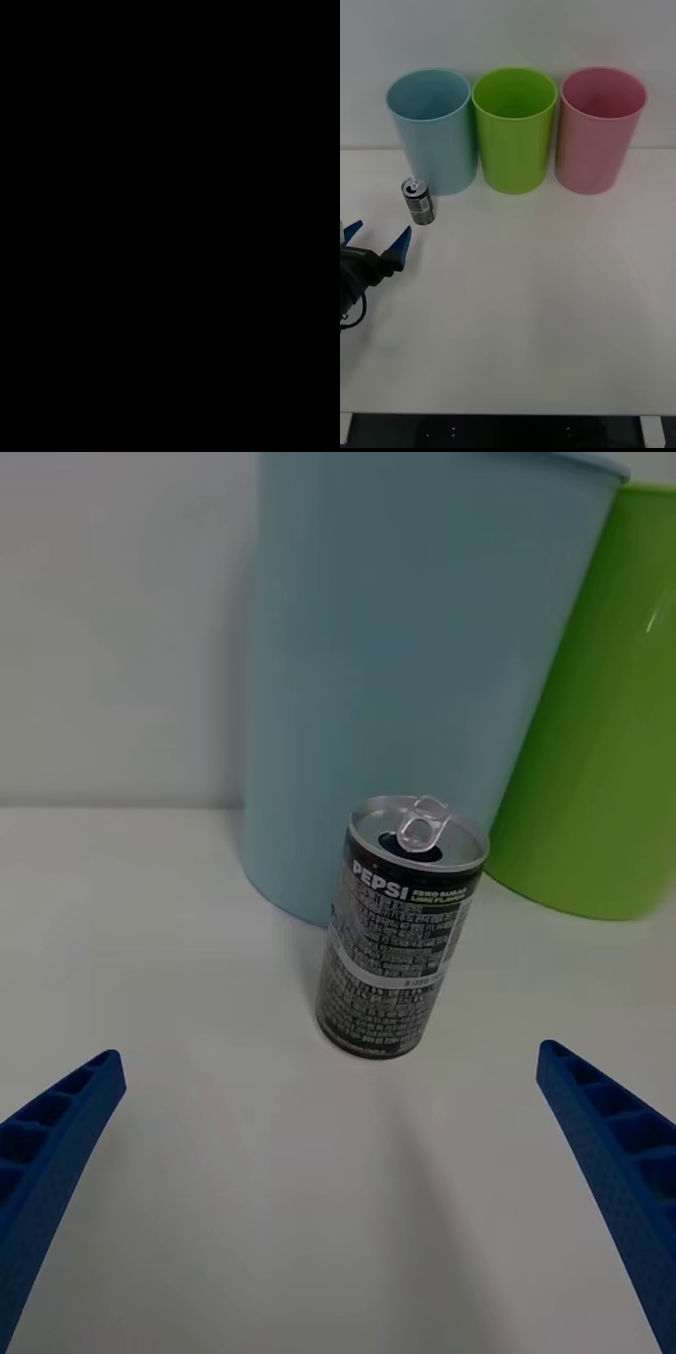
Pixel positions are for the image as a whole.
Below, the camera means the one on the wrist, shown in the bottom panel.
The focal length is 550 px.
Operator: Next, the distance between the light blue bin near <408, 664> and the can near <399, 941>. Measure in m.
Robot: Approximately 0.117 m
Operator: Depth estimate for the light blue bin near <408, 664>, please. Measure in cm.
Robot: Approximately 22.9 cm
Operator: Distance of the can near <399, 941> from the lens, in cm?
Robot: Approximately 20.1 cm
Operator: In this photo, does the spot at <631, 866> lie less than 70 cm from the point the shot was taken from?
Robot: Yep
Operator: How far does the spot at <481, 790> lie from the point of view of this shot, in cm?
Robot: Approximately 27.6 cm
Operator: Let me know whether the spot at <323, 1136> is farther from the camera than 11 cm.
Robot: Yep
